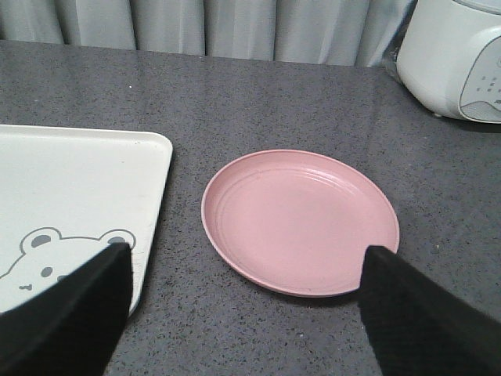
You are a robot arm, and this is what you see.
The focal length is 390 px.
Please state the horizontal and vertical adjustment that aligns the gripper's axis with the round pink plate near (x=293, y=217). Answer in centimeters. right 4.9 centimeters, down 11.6 centimeters
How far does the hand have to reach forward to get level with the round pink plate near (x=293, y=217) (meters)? approx. 0.266 meters
